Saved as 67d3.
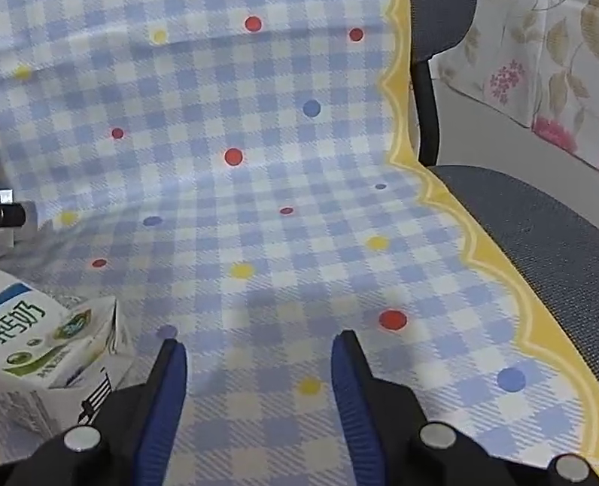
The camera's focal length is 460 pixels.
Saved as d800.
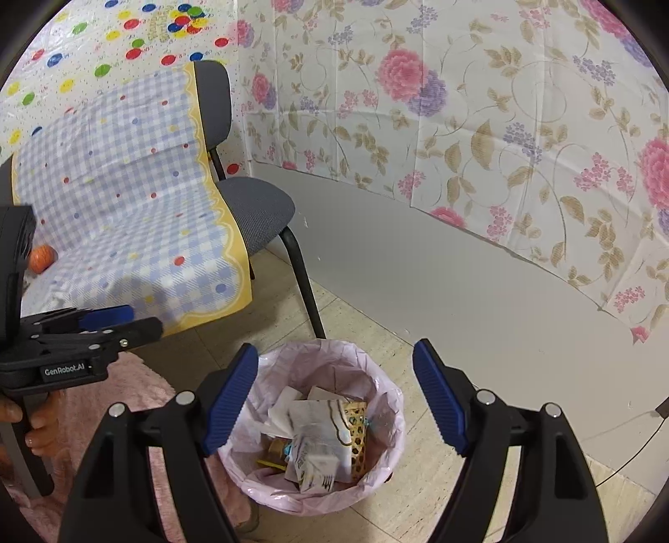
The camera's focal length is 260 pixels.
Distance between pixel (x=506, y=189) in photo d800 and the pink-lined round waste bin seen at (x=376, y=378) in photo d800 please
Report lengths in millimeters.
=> 372
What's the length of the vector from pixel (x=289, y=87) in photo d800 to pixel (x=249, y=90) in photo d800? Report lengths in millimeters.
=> 222
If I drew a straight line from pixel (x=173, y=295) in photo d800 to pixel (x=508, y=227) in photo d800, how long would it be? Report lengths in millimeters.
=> 520
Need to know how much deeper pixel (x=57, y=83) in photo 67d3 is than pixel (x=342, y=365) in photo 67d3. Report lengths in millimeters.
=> 195
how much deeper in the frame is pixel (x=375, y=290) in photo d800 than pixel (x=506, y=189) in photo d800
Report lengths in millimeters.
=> 384
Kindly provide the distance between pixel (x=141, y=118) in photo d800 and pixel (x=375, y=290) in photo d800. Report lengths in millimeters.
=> 774
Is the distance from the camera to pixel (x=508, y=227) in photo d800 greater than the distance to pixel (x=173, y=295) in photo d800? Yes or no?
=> yes
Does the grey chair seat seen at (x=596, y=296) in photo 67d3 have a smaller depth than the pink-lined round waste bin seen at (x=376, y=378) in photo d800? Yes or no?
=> yes
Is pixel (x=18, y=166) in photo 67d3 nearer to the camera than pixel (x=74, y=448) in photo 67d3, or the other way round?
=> pixel (x=74, y=448) in photo 67d3
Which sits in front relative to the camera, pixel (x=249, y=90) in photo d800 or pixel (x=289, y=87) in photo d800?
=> pixel (x=289, y=87) in photo d800
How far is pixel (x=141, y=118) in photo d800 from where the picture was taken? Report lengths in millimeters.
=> 381
